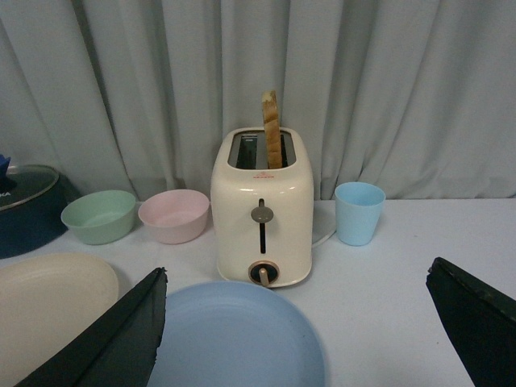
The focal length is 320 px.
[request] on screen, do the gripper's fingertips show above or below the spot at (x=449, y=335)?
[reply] above
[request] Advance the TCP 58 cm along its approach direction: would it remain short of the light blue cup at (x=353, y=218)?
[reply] no
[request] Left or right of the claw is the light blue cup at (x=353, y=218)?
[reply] right
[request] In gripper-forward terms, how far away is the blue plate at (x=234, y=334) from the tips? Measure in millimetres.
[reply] 165 mm
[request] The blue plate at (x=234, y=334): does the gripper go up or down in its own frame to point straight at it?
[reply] down
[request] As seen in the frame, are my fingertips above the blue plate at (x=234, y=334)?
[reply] yes
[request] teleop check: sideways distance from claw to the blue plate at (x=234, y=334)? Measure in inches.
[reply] left 1.4 in
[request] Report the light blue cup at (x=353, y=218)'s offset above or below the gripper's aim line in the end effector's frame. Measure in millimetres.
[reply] down 196 mm
